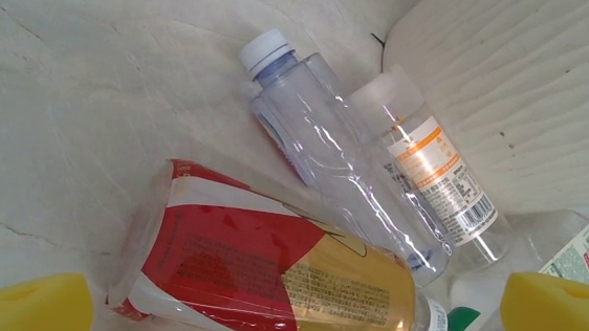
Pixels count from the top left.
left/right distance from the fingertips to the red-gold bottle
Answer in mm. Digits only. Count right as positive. -7
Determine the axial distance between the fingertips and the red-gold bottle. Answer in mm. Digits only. 64
